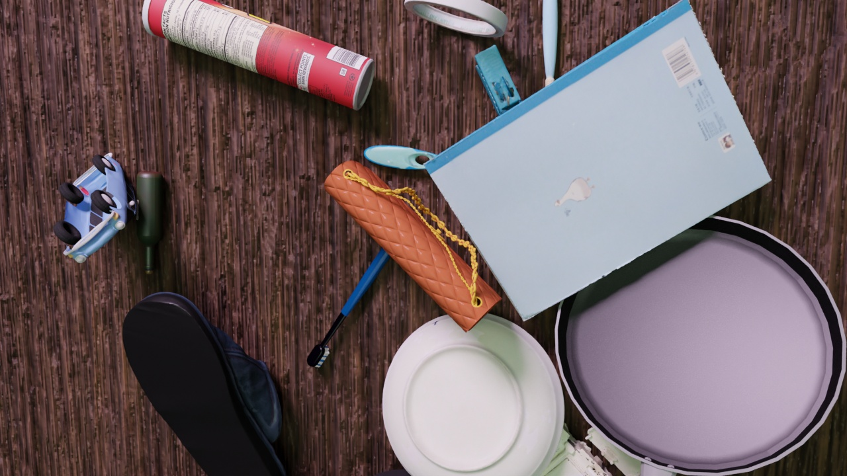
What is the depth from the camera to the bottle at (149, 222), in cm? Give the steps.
Edge pixels: (149, 171), (149, 273)
True size across the line of sight ≈ 10.5 cm
Size in pixels = 273 - 171 = 102 px
Focal length ≈ 610 px
Depth = focal length × true size / size in pixels = 610 × 10.5 / 102 = 62.8 cm
